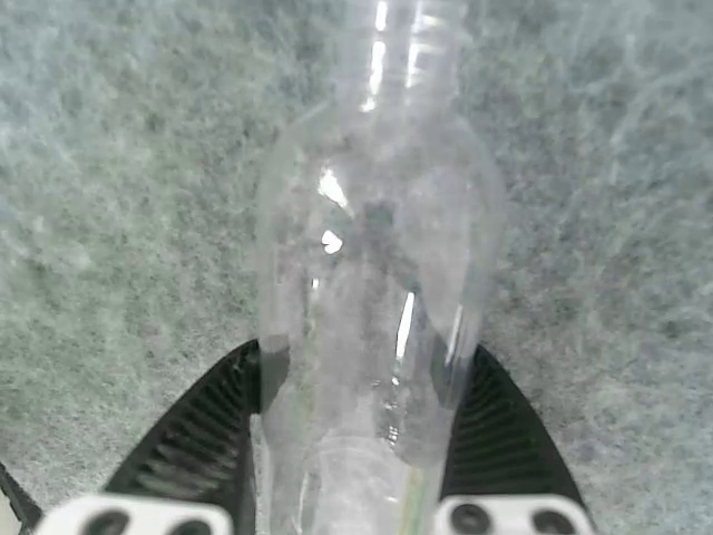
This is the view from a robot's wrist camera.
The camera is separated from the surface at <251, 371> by 0.11 m.
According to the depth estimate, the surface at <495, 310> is 0.11 m from the camera.
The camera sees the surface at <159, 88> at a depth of 0.11 m.
